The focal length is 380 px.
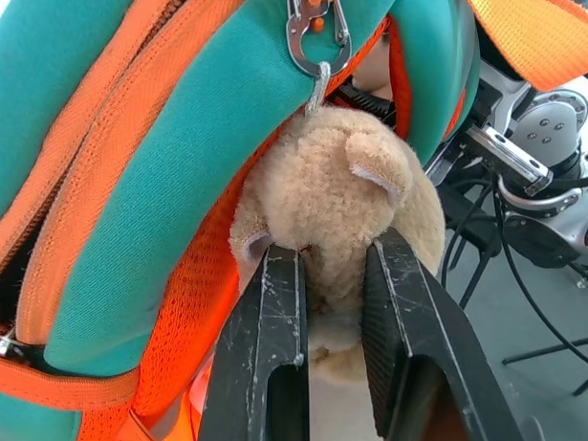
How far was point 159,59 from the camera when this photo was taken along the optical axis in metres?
0.074

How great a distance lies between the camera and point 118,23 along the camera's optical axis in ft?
0.247

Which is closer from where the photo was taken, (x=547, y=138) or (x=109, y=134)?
(x=109, y=134)

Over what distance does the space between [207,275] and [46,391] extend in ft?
0.151

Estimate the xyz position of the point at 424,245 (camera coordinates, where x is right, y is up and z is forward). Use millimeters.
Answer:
(33, -6, 95)

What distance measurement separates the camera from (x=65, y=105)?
0.077 metres

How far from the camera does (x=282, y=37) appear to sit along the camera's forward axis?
0.250 feet

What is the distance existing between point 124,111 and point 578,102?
0.282 metres

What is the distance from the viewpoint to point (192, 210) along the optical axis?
0.256ft

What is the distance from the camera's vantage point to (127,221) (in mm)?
74

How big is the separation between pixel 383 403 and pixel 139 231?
5.7cm

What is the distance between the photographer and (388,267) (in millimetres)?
73

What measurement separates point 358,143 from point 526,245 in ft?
1.020

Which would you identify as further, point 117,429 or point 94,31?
point 117,429

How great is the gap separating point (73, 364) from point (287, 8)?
0.093 m

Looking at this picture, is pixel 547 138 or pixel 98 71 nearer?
pixel 98 71

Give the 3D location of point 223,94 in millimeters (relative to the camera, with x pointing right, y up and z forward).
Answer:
(-14, 25, 73)

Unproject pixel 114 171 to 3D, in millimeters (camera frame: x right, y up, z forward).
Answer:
(-36, 10, 75)

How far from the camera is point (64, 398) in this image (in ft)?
0.296

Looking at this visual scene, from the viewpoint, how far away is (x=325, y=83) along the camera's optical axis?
0.080 meters

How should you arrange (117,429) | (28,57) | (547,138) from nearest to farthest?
(28,57)
(117,429)
(547,138)

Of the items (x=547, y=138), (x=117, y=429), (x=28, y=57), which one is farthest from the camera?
(x=547, y=138)
